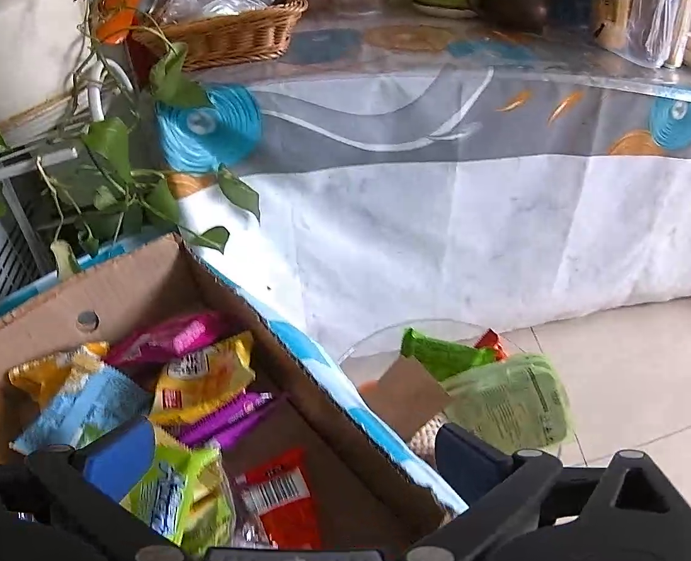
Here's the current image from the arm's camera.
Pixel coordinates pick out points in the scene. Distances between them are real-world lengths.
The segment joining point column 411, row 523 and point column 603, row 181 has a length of 501 millimetres.
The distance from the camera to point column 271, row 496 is 229 millimetres.
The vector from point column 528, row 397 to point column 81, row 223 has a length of 478 millimetres.
